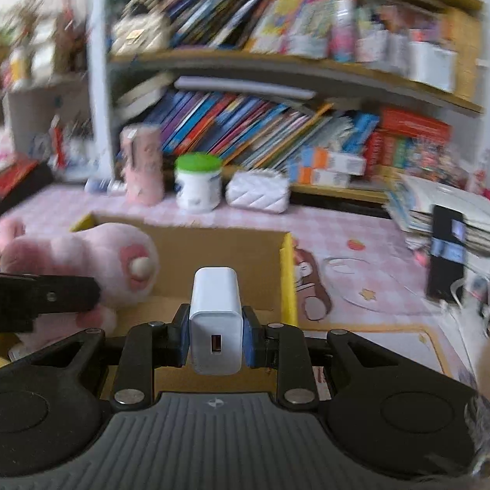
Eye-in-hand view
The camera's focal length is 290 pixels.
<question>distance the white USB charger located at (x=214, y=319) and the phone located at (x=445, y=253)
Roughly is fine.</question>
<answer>17 in.</answer>
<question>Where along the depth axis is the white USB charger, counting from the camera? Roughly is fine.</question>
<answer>4 in.</answer>
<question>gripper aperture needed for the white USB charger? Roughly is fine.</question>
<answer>1 in.</answer>
